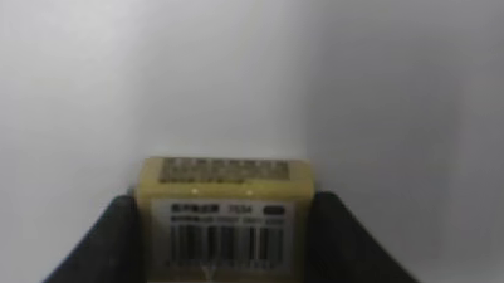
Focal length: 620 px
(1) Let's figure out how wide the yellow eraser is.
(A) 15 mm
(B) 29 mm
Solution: (B) 29 mm
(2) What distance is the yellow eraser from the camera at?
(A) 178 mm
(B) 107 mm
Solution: (B) 107 mm
